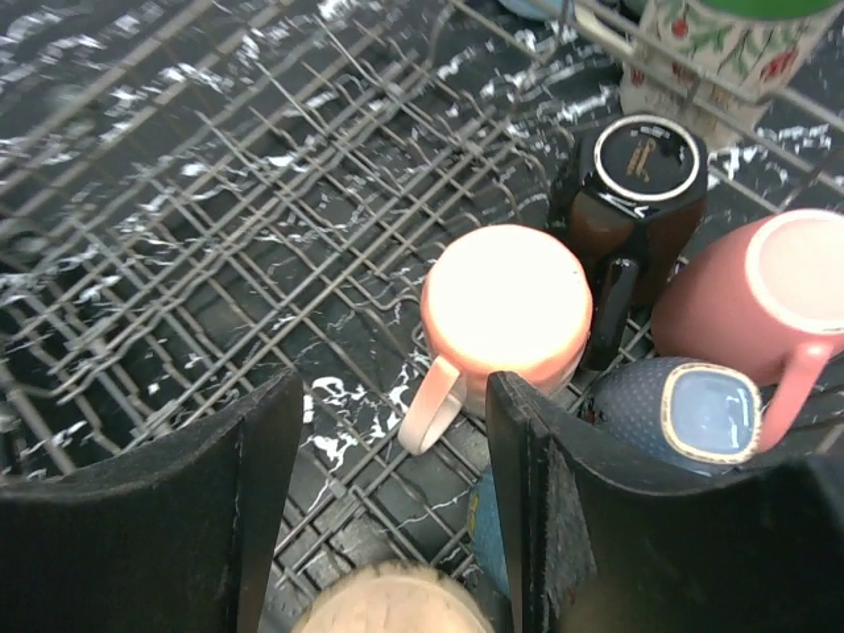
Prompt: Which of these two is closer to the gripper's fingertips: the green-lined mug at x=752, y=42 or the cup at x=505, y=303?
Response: the cup

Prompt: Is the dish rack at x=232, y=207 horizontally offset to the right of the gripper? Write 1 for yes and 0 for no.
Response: 0

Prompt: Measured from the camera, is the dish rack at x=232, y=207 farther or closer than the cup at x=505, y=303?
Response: farther

